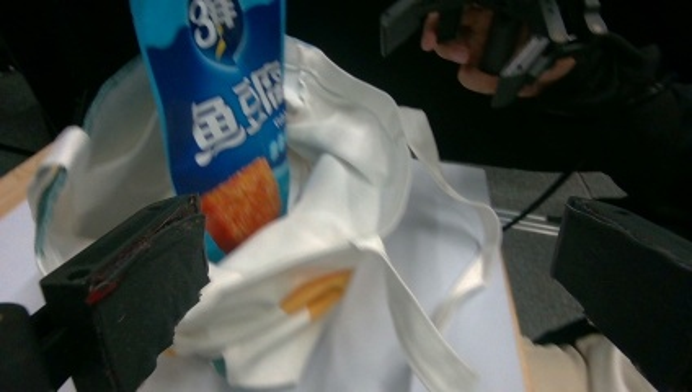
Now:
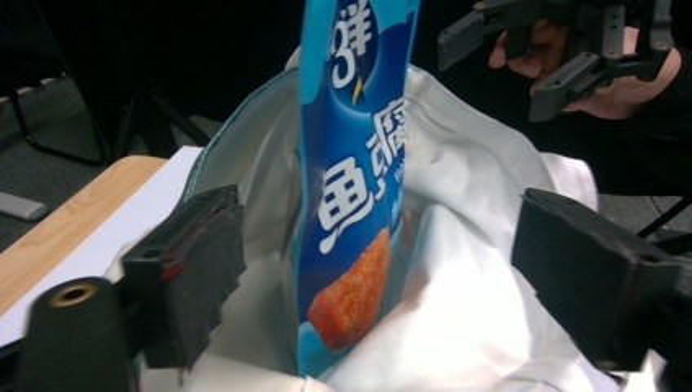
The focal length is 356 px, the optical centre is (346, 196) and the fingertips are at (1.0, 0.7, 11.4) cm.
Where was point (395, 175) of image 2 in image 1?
[274, 121]
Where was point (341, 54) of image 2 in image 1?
[204, 23]
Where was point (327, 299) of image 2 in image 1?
[211, 204]
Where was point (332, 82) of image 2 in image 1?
[195, 42]
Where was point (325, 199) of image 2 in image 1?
[199, 126]
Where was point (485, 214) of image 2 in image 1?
[365, 161]
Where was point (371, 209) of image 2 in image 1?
[244, 140]
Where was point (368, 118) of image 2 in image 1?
[234, 71]
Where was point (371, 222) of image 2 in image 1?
[247, 151]
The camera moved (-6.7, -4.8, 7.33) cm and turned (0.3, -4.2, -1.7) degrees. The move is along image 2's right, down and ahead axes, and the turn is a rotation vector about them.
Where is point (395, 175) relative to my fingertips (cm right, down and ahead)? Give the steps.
Same point in image 1: (274, 121)
Lens distortion: small
Without the rotation = (274, 121) rotated by (-0.3, 4.2, 1.7) degrees = (303, 122)
Disparity in x = 303 - 395 = -92 px
Pixels from centre = 303 - 346 = -43 px
Depth = (focal length · move right - pixels from centre · move ahead) / disparity = (356 · (-6.7) - (-43) · 7.33) / (-92) = (-2385.2 - (-315.19)) / (-92) = -2070.01 / (-92) = 22.5 cm
Right of the camera = (x - centre x) · depth / focal length = (395 - 346) · 22.5 / 356 = 3.1 cm
Down from the camera = (y - centre y) · depth / focal length = (175 - 196) · 22.5 / 356 = -1.3 cm
Offset = (right, down, depth) - fingertips = (3.1, -1.3, 22.5) - (1.0, 0.7, 11.4) = (2.1, -2.0, 11.1) cm
Between the fingers? no
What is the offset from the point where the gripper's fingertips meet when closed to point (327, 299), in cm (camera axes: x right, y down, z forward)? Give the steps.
Same point in image 1: (211, 204)
Lens distortion: small
Without the rotation = (211, 204) rotated by (-0.3, 4.2, 1.7) degrees = (240, 202)
Disparity in y = 202 - 299 = -97 px
Pixels from centre = 202 - 196 = 6 px
Depth = (focal length · move down - pixels from centre · move ahead) / disparity = (356 · (-4.8) - 6 · 7.33) / (-97) = (-1708.8 - 43.98) / (-97) = -1752.78 / (-97) = 18.1 cm
Right of the camera = (x - centre x) · depth / focal length = (327 - 346) · 18.1 / 356 = -1.0 cm
Down from the camera = (y - centre y) · depth / focal length = (299 - 196) · 18.1 / 356 = 5.2 cm
Offset = (right, down, depth) - fingertips = (-1.0, 5.2, 18.1) - (1.0, 0.7, 11.4) = (-2.0, 4.5, 6.7) cm
Between the fingers? no
